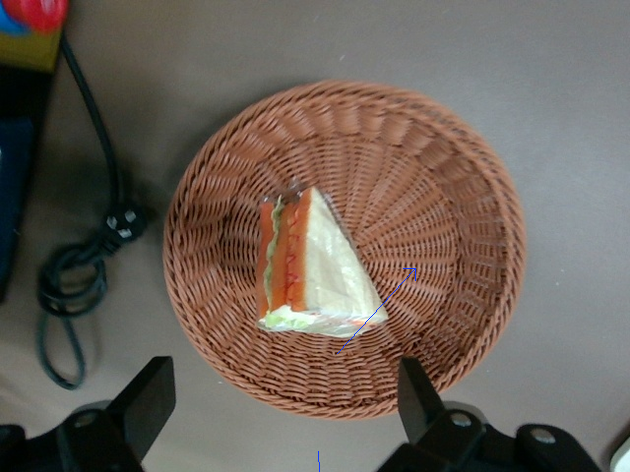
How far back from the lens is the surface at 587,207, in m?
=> Around 0.344 m.
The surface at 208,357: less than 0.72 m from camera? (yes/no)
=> Yes.
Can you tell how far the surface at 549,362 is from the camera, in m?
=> Roughly 0.394 m.
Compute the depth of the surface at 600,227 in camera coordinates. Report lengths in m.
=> Looks like 0.350 m.
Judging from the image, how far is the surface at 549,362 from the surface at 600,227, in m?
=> ~0.148 m
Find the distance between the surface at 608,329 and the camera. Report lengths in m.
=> Estimated at 0.381 m.
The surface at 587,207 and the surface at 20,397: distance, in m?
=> I'd say 0.614 m.
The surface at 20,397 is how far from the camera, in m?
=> Somewhere near 0.421 m.
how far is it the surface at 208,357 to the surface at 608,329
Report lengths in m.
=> Just about 0.392 m.
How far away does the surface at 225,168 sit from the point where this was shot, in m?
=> Looks like 0.304 m.
